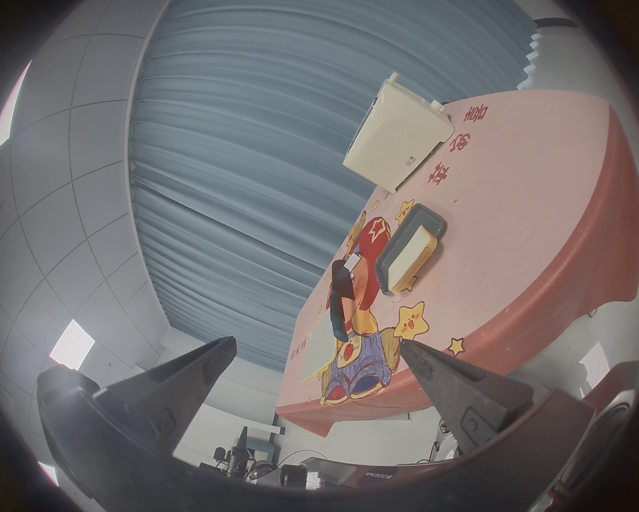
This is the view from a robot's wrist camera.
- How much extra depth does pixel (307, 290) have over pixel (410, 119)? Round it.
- approx. 1.34 m
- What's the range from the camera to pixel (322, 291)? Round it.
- approx. 0.71 m
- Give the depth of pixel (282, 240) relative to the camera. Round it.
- approx. 1.30 m
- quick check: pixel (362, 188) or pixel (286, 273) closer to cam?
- pixel (362, 188)
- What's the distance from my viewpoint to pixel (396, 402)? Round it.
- approx. 0.21 m
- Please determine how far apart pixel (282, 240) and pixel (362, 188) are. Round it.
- approx. 0.69 m
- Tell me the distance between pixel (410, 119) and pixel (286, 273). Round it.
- approx. 1.37 m
